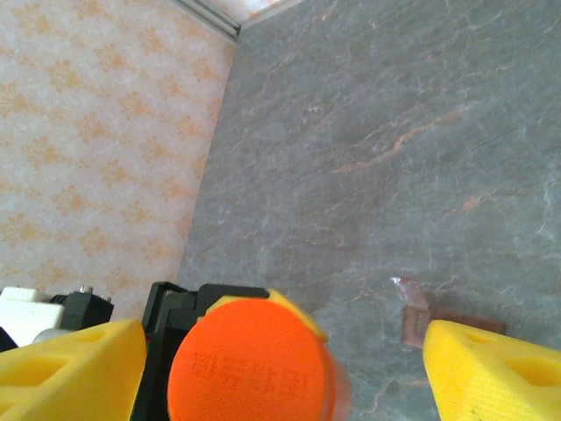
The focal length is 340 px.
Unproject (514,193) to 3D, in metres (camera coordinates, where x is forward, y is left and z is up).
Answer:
(0.310, -0.210, 0.013)

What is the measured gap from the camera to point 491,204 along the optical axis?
1.053 ft

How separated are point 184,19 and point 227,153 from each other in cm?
33.1

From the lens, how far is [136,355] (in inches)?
3.48

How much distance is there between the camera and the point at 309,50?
0.568 meters

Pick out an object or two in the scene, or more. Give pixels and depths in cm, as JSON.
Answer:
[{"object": "orange cap", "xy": [245, 373], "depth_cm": 10.6}]

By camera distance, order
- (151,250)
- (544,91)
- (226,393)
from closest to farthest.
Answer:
(226,393), (544,91), (151,250)

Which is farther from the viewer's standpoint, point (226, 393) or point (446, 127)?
point (446, 127)

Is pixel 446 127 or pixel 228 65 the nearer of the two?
pixel 446 127

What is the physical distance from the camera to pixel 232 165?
26.08 inches

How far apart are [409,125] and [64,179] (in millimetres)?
604

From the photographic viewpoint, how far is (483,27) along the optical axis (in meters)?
0.364

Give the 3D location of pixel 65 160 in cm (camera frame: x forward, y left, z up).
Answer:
(63.0, 40.6, 8.7)

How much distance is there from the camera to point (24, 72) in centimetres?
57.7

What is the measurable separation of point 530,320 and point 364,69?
0.355m

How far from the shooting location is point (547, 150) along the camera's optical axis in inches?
11.74

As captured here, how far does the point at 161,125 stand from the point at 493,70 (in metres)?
0.624

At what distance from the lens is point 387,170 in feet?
1.351
